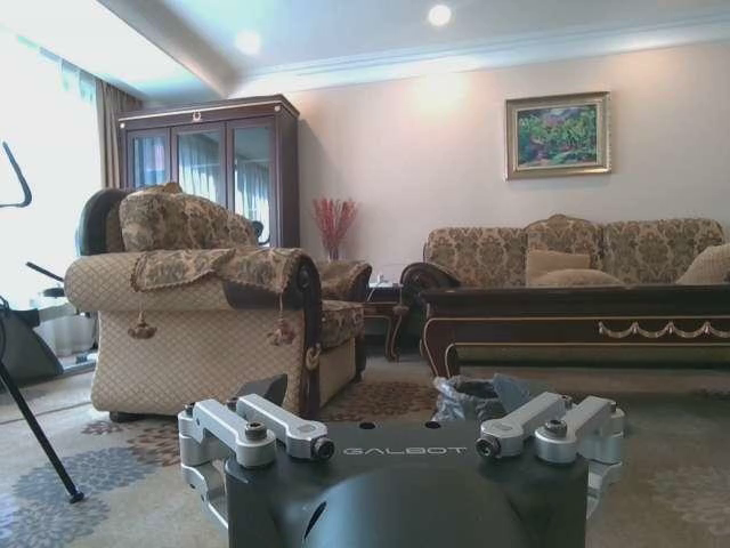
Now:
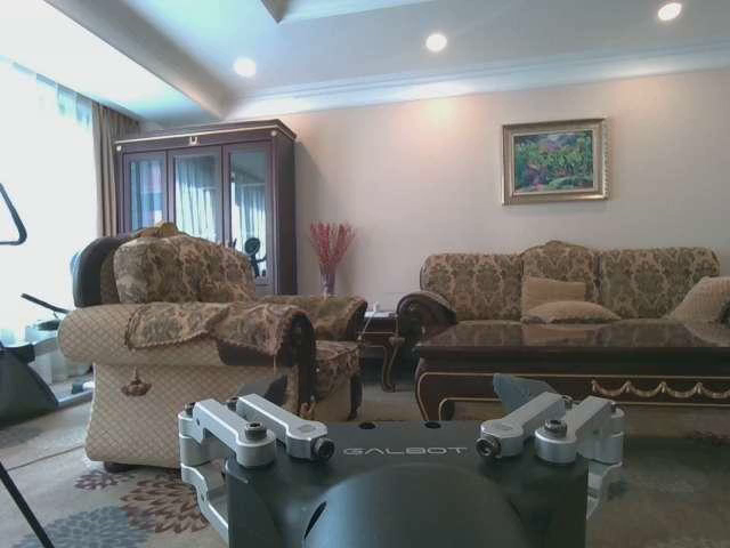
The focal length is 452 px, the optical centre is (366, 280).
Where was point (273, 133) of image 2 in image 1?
[276, 108]
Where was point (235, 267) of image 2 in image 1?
[240, 230]
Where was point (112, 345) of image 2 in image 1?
[118, 289]
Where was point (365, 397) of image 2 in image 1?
[369, 365]
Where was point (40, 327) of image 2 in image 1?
[45, 293]
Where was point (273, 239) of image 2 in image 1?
[276, 214]
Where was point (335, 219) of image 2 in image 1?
[339, 195]
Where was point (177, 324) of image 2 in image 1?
[183, 266]
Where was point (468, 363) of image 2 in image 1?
[474, 308]
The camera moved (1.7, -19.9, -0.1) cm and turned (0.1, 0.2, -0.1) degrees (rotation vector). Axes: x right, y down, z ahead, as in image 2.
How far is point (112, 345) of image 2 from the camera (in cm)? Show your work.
Match in image 1: (118, 289)
Lens distortion: small
With the camera's turn undone = (118, 289) rotated by (-0.1, -0.2, 0.1) degrees = (116, 289)
Disparity in y = 289 - 345 = -56 px
Pixels from centre = 289 - 280 = 9 px
Depth = (focal length × move down - pixels from centre × move ahead) / disparity = (452 × (-19.9) - 9 × (-0.1)) / (-56) = (-8994.8 - (-0.9)) / (-56) = -8993.9 / (-56) = 160.6 cm
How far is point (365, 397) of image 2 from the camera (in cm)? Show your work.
Match in image 1: (369, 365)
Lens distortion: small
With the camera's turn undone = (369, 365) rotated by (-0.1, -0.2, 0.1) degrees = (367, 366)
Disparity in y = 366 - 397 = -31 px
Pixels from centre = 366 - 280 = 86 px
Depth = (focal length × move down - pixels from centre × move ahead) / disparity = (452 × (-19.9) - 86 × (-0.1)) / (-31) = (-8994.8 - (-8.6)) / (-31) = -8986.2 / (-31) = 289.9 cm
